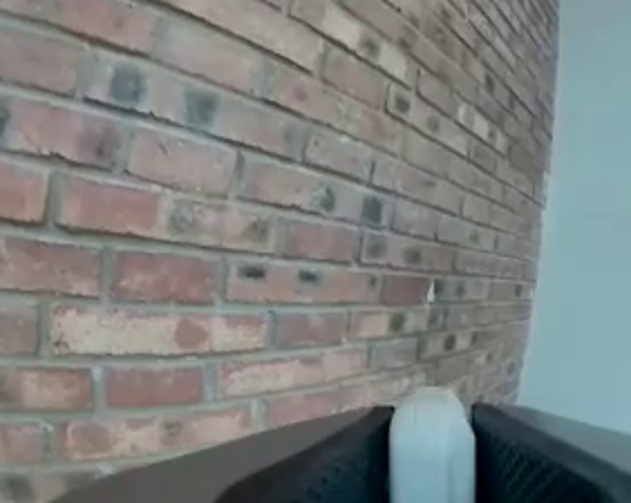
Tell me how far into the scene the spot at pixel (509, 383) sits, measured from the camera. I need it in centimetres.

~84.2 centimetres

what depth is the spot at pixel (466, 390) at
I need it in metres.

~0.704 metres

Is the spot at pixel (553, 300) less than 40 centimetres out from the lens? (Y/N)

N

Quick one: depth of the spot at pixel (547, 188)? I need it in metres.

~0.856 metres

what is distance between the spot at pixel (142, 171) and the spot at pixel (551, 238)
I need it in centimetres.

~100.9 centimetres

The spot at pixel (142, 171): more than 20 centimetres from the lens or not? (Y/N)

Y

